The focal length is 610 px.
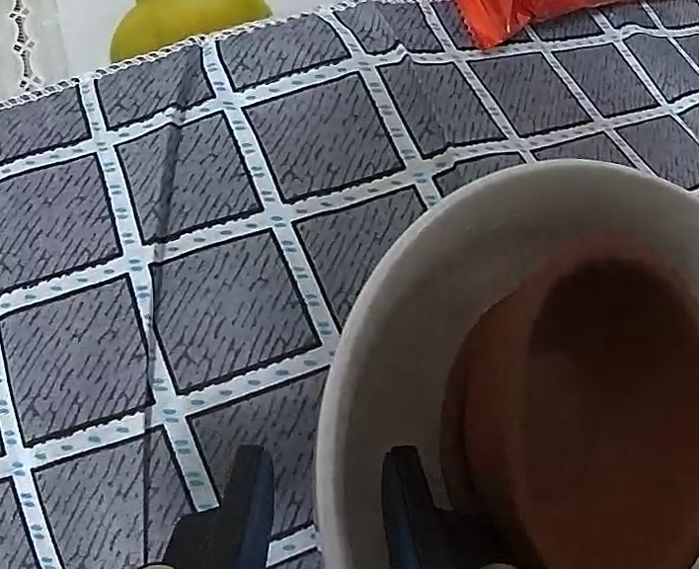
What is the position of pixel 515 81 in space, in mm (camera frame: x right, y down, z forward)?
(58, -71, 198)

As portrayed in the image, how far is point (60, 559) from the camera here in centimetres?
11.7

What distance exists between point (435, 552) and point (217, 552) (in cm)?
3.2

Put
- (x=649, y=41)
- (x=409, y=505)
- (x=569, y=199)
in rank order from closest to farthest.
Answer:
(x=409, y=505), (x=569, y=199), (x=649, y=41)

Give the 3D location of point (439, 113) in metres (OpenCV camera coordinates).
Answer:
(0.028, -0.052, 0.179)

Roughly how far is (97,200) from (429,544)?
0.121 meters

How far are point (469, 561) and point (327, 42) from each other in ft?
0.507

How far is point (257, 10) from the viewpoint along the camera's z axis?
0.604 ft

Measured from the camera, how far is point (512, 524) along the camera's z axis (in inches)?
3.45

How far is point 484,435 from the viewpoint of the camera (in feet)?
0.307

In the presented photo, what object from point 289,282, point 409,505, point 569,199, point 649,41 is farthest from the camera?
point 649,41

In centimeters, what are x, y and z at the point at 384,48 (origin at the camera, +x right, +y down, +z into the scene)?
(1.1, -7.5, 18.3)

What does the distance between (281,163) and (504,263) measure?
7.4cm

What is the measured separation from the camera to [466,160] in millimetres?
173

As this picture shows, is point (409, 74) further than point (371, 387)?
Yes

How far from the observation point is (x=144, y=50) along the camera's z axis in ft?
0.562

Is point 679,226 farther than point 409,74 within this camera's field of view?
No

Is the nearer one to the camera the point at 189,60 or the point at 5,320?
the point at 5,320

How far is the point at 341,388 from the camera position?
87 millimetres

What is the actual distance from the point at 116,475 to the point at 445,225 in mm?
90

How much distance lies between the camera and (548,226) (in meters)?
0.117

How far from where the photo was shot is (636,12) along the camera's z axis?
236 millimetres

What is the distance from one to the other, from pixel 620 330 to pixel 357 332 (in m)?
0.057
